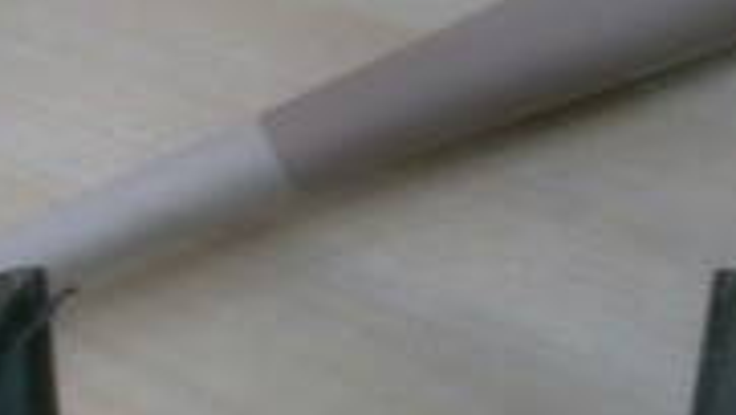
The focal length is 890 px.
Which has the larger depth value, the spot at (172, 71) or the spot at (595, 201)? The spot at (172, 71).
The spot at (180, 189) — depth? 159mm.
Looking at this photo, what's the depth of the spot at (67, 250)? 159mm.
the spot at (498, 201) or the spot at (144, 18) nearer to camera The spot at (498, 201).
The spot at (420, 160) is how far from the camera? 163mm.
